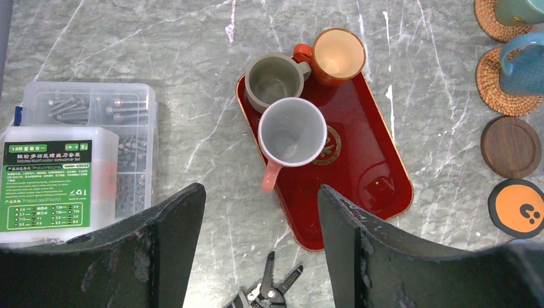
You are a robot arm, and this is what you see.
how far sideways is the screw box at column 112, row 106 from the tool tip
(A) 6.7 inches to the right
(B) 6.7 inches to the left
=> B
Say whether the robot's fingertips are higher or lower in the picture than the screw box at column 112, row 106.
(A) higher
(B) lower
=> B
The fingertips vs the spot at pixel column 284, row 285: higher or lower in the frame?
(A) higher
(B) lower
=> A
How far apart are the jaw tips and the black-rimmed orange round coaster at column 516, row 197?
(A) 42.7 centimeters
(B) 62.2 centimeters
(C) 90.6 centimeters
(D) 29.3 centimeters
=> A
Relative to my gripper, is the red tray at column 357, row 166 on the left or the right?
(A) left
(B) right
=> B
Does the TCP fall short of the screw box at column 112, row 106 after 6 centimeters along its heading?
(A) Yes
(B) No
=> A
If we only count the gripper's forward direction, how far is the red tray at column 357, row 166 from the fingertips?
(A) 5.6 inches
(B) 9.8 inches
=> A
